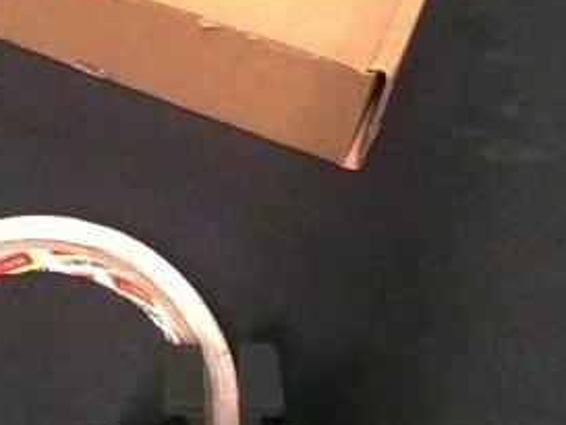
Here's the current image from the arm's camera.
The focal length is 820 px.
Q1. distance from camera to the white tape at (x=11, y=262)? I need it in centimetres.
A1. 19.3 cm

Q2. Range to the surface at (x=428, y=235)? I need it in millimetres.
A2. 215 mm

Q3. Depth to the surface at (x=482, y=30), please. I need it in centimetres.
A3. 25.5 cm

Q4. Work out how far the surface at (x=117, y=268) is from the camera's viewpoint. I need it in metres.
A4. 0.192 m

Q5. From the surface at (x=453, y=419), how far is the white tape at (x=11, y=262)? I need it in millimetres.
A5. 107 mm

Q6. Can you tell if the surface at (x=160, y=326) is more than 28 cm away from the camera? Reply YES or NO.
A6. NO

